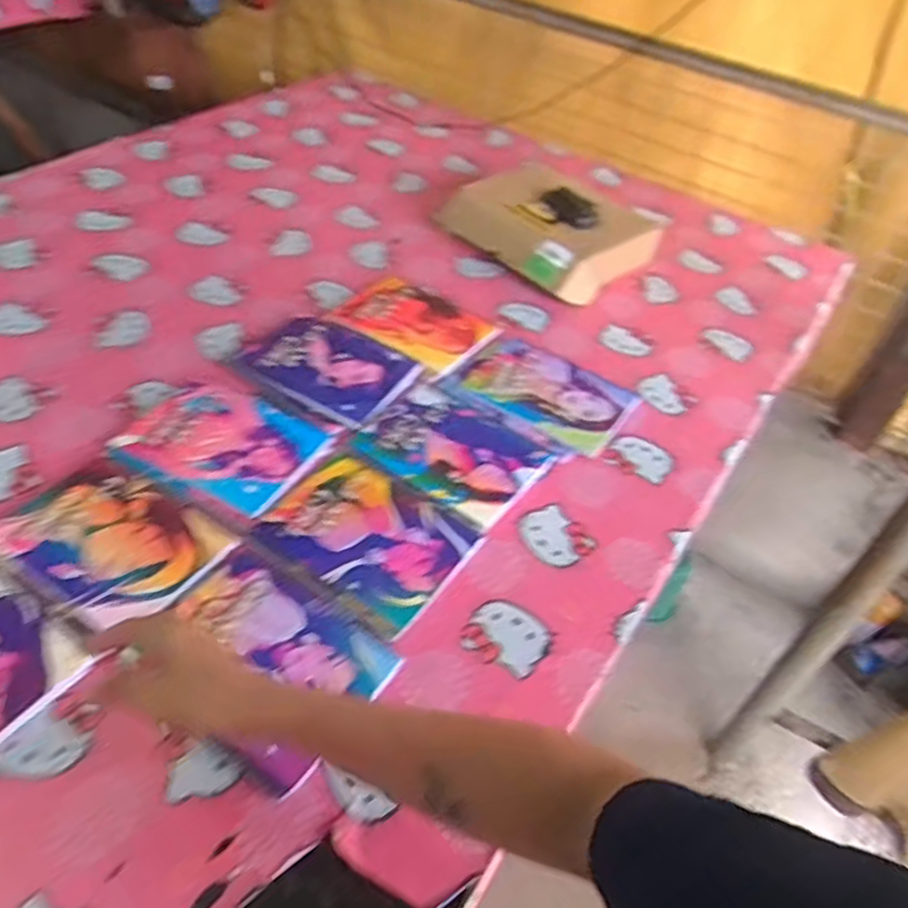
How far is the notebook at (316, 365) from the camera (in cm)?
95.5
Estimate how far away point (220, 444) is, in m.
0.843
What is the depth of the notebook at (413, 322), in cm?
105.6
